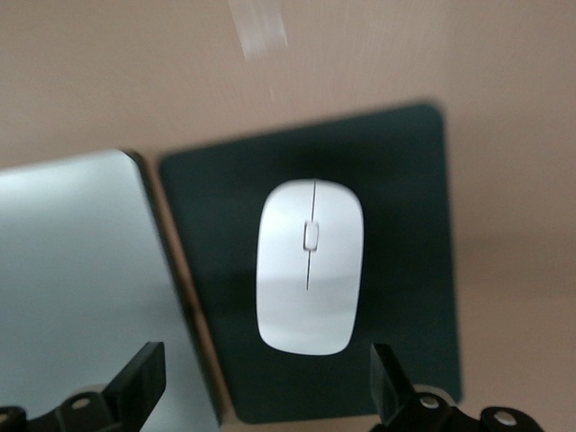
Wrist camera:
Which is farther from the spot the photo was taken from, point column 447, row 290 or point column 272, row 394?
Point column 272, row 394

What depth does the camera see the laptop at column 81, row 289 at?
Roughly 22.1 cm

